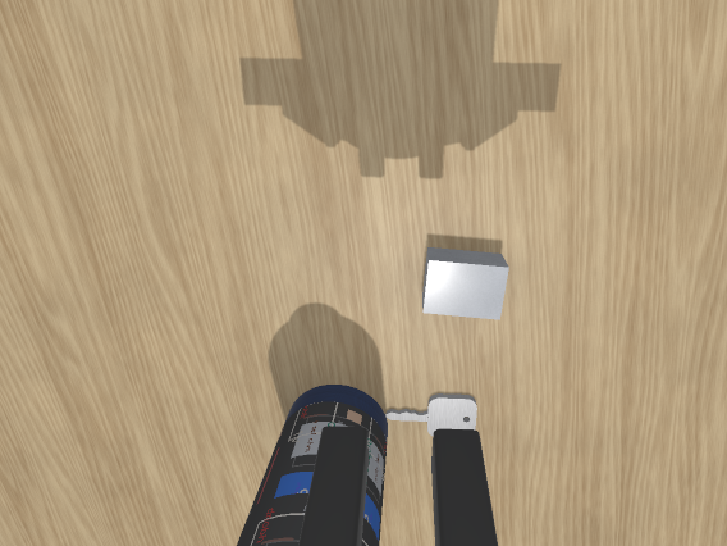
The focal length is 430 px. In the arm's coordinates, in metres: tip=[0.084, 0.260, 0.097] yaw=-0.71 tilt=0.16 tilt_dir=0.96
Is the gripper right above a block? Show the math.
Block: pixel (463, 283)
Going straight down, the gripper lands at: (407, 260)
Offset right in the picture: about 0.028 m
Offset up in the picture: about -0.004 m
Picture right, in the arm's axes = (cos(yaw), sin(yaw)) = (cos(-0.71), sin(-0.71)) = (0.758, -0.652)
Picture up, in the arm's axes = (-sin(yaw), cos(yaw)) = (0.652, 0.758)
Move = offset right * picture right + offset up * picture up = 0.028 * (0.758, -0.652) + (-0.004) * (0.652, 0.758) = (0.019, -0.021) m
Target = tip + move = (0.084, 0.260) + (0.019, -0.021) = (0.103, 0.239) m
Length of the move = sqrt(0.019^2 + (-0.021)^2) = 0.028 m
Lined up (within 0.02 m)? 0.028 >= 0.02, so no
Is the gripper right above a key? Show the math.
Key: pixel (442, 413)
Going straight down, the gripper lands at: (407, 260)
Offset right in the picture: about 0.022 m
Offset up in the picture: about -0.092 m
Picture right, in the arm's axes = (cos(yaw), sin(yaw)) = (cos(-0.71), sin(-0.71)) = (0.758, -0.652)
Picture up, in the arm's axes = (-sin(yaw), cos(yaw)) = (0.652, 0.758)
Move = offset right * picture right + offset up * picture up = 0.022 * (0.758, -0.652) + (-0.092) * (0.652, 0.758) = (-0.043, -0.084) m
Target = tip + move = (0.084, 0.260) + (-0.043, -0.084) = (0.041, 0.176) m
Length of the move = sqrt((-0.043)^2 + (-0.084)^2) = 0.094 m
Lined up (within 0.02 m)? 0.094 >= 0.02, so no
